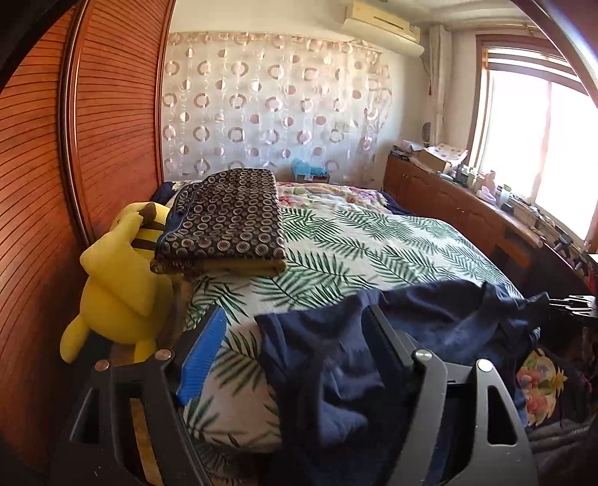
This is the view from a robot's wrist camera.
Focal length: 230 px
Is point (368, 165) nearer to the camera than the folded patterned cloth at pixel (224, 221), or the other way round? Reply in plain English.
I'd say the folded patterned cloth at pixel (224, 221).
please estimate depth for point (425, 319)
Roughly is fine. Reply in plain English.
Roughly 26 cm.
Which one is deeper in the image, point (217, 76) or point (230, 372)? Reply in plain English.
Point (217, 76).
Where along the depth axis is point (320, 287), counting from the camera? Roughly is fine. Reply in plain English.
I'd estimate 32 cm.
